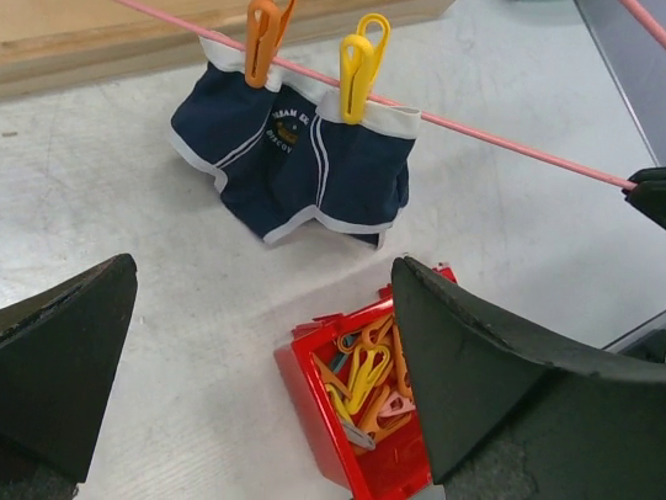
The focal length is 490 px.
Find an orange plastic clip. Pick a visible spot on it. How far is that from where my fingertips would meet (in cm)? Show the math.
Where the fingertips would meet: pixel (265, 265), depth ≈ 14.9 cm
Orange plastic clip: pixel (266, 32), depth ≈ 24.8 cm
Ahead = object depth - fingertip depth = 24.8 - 14.9 = 9.9 cm
Right of the fingertips ≈ -0.3 cm
Down from the fingertips ≈ -10.8 cm
Straight-line distance = sqrt(ahead^2 + right^2 + down^2) = sqrt(9.9^2 + (-0.3)^2 + (-10.8)^2) = 14.7 cm
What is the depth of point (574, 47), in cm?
62.6
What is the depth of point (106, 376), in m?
0.126
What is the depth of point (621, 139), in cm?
60.8
